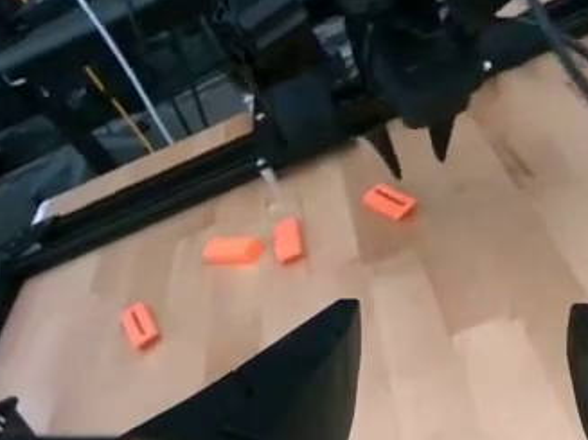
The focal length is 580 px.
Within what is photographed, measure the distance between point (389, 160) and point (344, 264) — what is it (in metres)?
0.096

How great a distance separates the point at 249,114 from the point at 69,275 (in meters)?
0.287

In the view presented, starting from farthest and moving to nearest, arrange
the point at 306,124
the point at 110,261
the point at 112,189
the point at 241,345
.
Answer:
the point at 112,189, the point at 110,261, the point at 306,124, the point at 241,345

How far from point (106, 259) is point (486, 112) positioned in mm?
435

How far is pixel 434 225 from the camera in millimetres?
472

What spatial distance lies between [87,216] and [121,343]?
0.782 feet

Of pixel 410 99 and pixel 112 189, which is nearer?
pixel 410 99

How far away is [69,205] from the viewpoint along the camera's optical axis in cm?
81.8

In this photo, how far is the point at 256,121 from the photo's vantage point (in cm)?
70.7

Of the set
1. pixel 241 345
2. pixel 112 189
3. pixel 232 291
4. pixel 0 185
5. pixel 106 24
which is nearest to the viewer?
pixel 241 345

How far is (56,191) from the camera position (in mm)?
3259

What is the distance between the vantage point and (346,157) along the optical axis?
61.5 cm

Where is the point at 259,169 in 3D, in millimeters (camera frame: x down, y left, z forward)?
(-53, 33, 636)

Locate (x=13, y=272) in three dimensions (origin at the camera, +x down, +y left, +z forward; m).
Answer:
(0.059, 0.309, 0.725)

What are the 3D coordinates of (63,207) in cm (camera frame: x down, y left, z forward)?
(-1.6, 28.9, 81.9)

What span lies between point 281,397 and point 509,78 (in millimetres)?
589

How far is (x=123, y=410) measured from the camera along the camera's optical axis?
0.488 meters

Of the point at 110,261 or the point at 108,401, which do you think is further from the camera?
the point at 110,261

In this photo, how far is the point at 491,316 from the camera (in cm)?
37.9

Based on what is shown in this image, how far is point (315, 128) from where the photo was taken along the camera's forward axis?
1.977 ft

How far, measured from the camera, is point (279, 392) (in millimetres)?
70

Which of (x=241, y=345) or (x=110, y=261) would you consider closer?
(x=241, y=345)

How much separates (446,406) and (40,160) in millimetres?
3706
